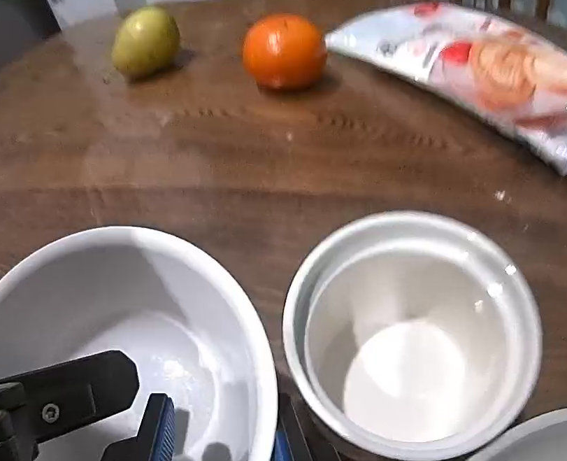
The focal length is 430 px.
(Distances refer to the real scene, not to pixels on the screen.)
d(point column 372, row 211, point column 291, row 345)	12.9 cm
larger camera distance point column 372, row 211 or point column 291, row 345	Point column 372, row 211
straight-line distance point column 307, row 64 to point column 389, row 156	8.8 cm
distance from camera to point column 465, row 215	22.8 cm
point column 465, row 215–point column 541, row 255 distance	5.0 cm
point column 541, row 255 depth from viewpoint	20.8 cm
point column 549, row 384 depth	16.4 cm
